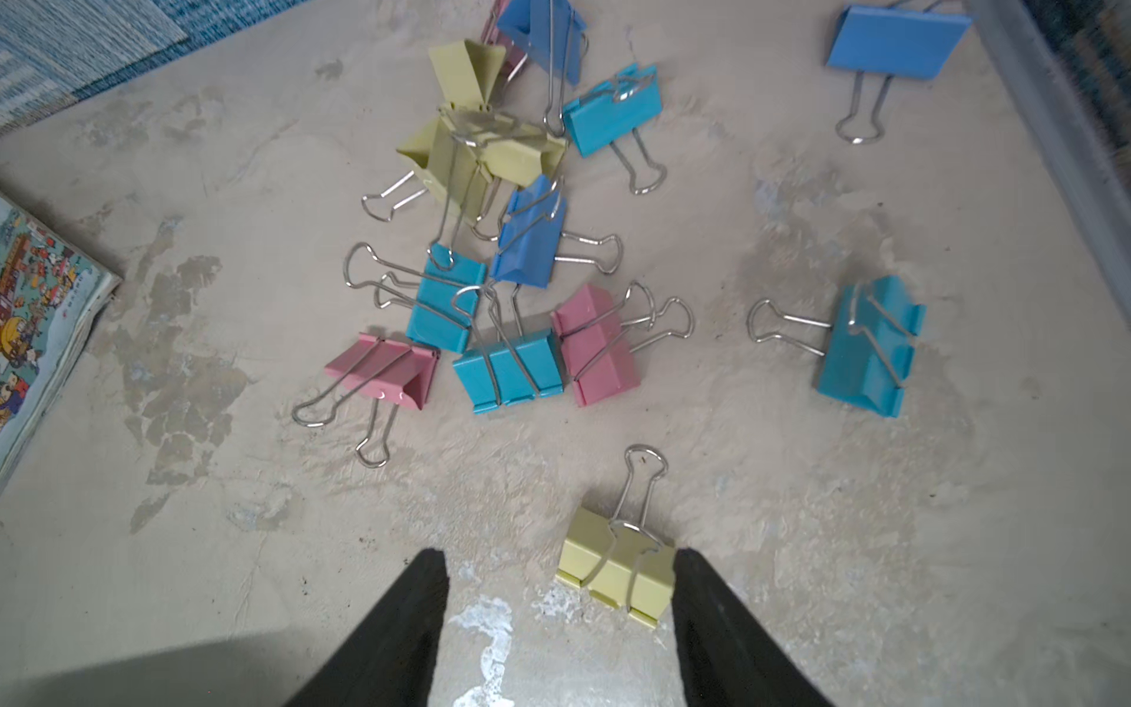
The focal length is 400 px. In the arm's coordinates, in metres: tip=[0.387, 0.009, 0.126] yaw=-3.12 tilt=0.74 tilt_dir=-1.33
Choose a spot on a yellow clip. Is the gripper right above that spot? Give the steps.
Yellow clip: at (614, 561)
Going straight down, the gripper lands at: (600, 518)
Gap right in the picture ≈ 0.007 m
Gap up in the picture ≈ -0.014 m
Picture right, in the arm's axes = (cos(yaw), sin(yaw)) = (cos(-3.12), sin(-3.12)) = (-1.000, -0.022)
Picture up, in the arm's axes = (-sin(yaw), cos(yaw)) = (0.022, -1.000)
Move = gap right × picture right + gap up × picture up = 0.007 × (-1.000, -0.022) + (-0.014) × (0.022, -1.000) = (-0.007, 0.014) m
Goal = tip + move = (0.387, 0.009) + (-0.007, 0.014) = (0.380, 0.023) m
Length of the move = √((-0.007)² + 0.014²) = 0.016 m
Lined up (within 0.02 m)? 0.016 < 0.02, so yes
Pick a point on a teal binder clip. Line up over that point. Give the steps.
Teal binder clip: at (877, 325)
Going straight down, the gripper lands at: (600, 518)
Gap right in the picture ≈ 0.123 m
Gap up in the picture ≈ 0.079 m
Picture right, in the arm's axes = (cos(yaw), sin(yaw)) = (cos(-3.12), sin(-3.12)) = (-1.000, -0.022)
Picture up, in the arm's axes = (-sin(yaw), cos(yaw)) = (0.022, -1.000)
Move = gap right × picture right + gap up × picture up = 0.123 × (-1.000, -0.022) + 0.079 × (0.022, -1.000) = (-0.121, -0.082) m
Goal = tip + move = (0.387, 0.009) + (-0.121, -0.082) = (0.266, -0.073) m
Length of the move = √((-0.121)² + (-0.082)²) = 0.146 m
Lined up before the move (within 0.02 m)? 0.146 ≥ 0.02, so no
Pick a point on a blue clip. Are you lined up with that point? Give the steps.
Blue clip: at (524, 23)
Going straight down, the gripper lands at: (600, 518)
Gap right in the picture ≈ -0.034 m
Gap up in the picture ≈ 0.239 m
Picture right, in the arm's axes = (cos(yaw), sin(yaw)) = (cos(-3.12), sin(-3.12)) = (-1.000, -0.022)
Picture up, in the arm's axes = (-sin(yaw), cos(yaw)) = (0.022, -1.000)
Move = gap right × picture right + gap up × picture up = -0.034 × (-1.000, -0.022) + 0.239 × (0.022, -1.000) = (0.039, -0.238) m
Goal = tip + move = (0.387, 0.009) + (0.039, -0.238) = (0.426, -0.229) m
Length of the move = √(0.039² + (-0.238)²) = 0.241 m
Lined up (within 0.02 m)? 0.241 ≥ 0.02, so no
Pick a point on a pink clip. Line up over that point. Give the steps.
Pink clip: at (402, 386)
Going straight down, the gripper lands at: (600, 518)
Gap right in the picture ≈ -0.101 m
Gap up in the picture ≈ 0.059 m
Picture right, in the arm's axes = (cos(yaw), sin(yaw)) = (cos(-3.12), sin(-3.12)) = (-1.000, -0.022)
Picture up, in the arm's axes = (-sin(yaw), cos(yaw)) = (0.022, -1.000)
Move = gap right × picture right + gap up × picture up = -0.101 × (-1.000, -0.022) + 0.059 × (0.022, -1.000) = (0.102, -0.057) m
Goal = tip + move = (0.387, 0.009) + (0.102, -0.057) = (0.489, -0.048) m
Length of the move = √(0.102² + (-0.057)²) = 0.117 m
Lined up before the move (within 0.02 m)? 0.117 ≥ 0.02, so no
